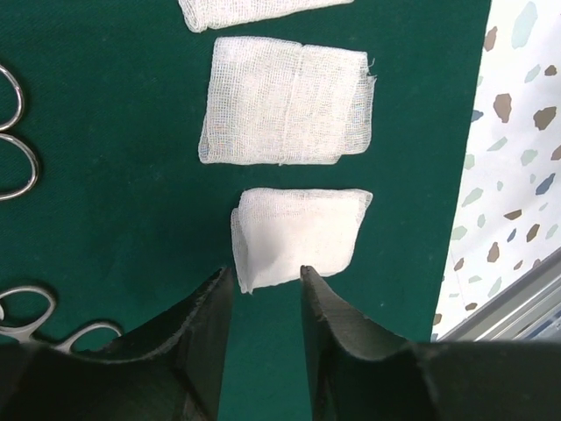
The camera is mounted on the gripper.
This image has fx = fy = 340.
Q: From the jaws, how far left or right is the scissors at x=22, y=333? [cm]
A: 10.4 cm left
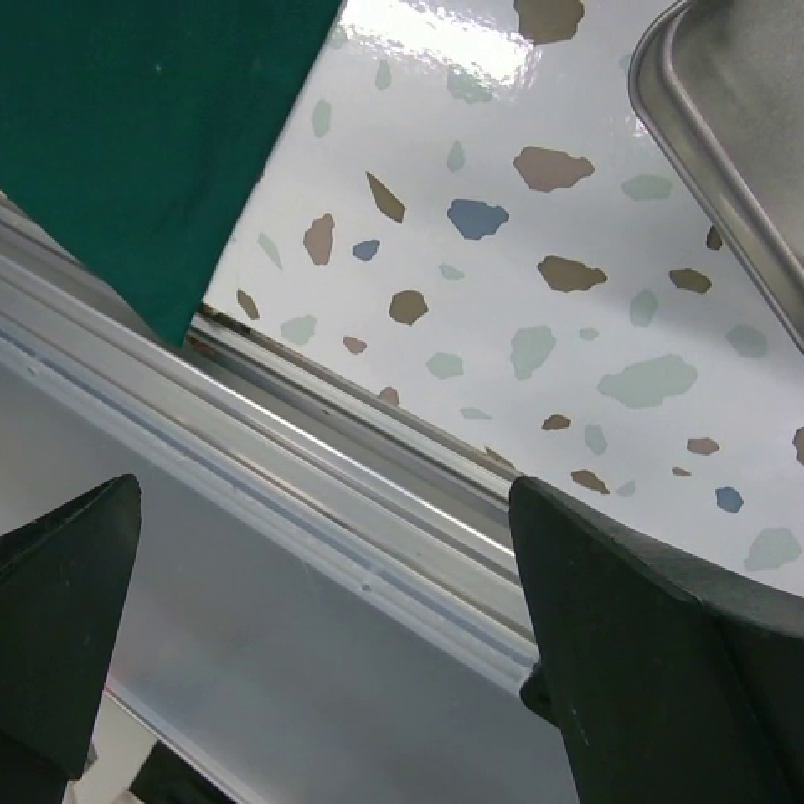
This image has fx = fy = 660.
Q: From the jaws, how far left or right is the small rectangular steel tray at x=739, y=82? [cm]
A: 9.3 cm right
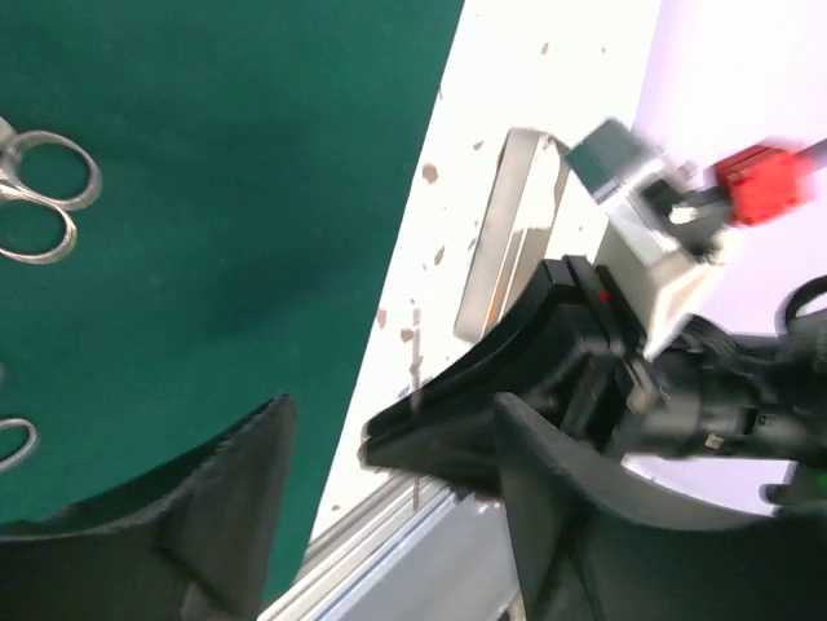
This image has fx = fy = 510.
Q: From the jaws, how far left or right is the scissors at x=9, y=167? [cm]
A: 13.7 cm left
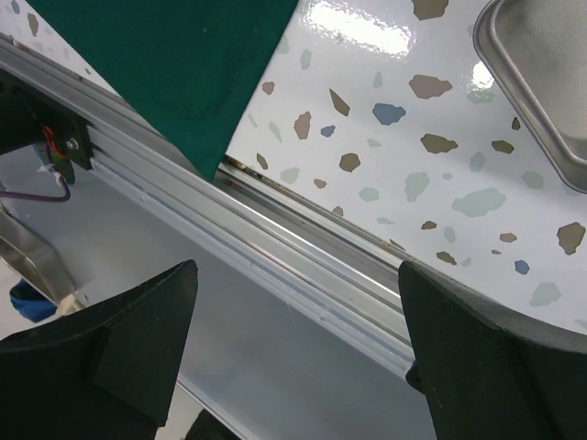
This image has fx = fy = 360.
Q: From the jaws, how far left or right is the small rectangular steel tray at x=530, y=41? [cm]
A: 9.8 cm right
